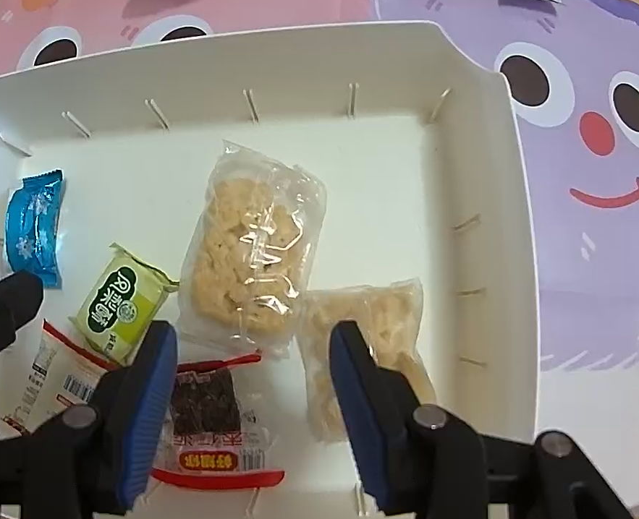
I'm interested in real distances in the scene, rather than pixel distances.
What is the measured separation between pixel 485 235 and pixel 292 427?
0.150m

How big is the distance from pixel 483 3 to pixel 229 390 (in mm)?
320

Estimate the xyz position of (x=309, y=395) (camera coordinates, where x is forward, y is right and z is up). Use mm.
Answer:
(247, -4, -79)

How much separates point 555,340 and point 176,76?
274 millimetres

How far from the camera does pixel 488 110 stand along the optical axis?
0.634 feet

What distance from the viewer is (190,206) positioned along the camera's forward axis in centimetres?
26.1

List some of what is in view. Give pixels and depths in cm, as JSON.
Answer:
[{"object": "large rice cake", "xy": [254, 251], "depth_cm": 22.5}, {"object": "white tray", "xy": [177, 58], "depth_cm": 19.7}, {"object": "green packet", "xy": [124, 301], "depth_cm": 23.9}, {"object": "blue packet", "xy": [32, 225], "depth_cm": 23.8}, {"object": "small rice cake", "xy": [394, 324], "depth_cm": 22.2}, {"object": "red-edged dark snack", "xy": [210, 417], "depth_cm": 23.0}]

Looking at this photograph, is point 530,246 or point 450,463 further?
point 530,246

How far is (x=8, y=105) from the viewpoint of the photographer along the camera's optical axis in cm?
21.2

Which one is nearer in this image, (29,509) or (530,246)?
(29,509)

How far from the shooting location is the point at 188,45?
18.6 centimetres

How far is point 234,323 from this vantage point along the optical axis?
22.7 cm

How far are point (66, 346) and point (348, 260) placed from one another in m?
0.182

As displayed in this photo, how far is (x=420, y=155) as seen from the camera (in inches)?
10.35

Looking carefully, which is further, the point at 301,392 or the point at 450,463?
the point at 301,392

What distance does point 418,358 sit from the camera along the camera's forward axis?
0.240m

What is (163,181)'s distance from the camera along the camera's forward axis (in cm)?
26.3

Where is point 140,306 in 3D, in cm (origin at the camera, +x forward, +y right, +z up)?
(24.0, -10.2, -2.8)
